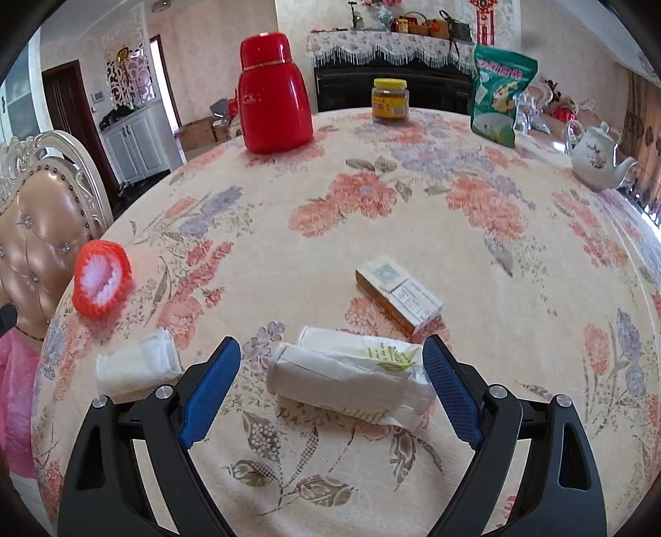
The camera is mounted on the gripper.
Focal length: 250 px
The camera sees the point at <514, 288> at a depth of 19.0 cm.
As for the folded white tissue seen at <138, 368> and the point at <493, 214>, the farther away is the point at <493, 214>.
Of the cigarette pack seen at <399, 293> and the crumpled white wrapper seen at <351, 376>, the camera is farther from the cigarette pack.
